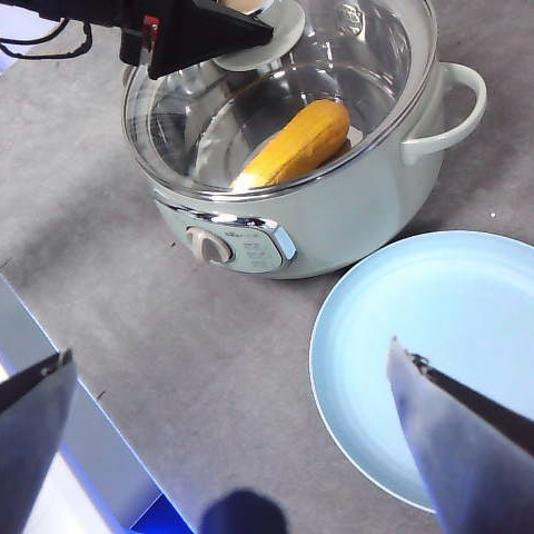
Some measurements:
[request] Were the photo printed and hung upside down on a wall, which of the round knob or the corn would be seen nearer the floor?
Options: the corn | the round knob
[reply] the corn
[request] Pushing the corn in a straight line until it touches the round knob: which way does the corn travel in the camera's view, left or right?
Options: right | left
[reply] left
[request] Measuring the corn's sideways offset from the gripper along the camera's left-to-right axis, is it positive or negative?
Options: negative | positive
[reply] positive
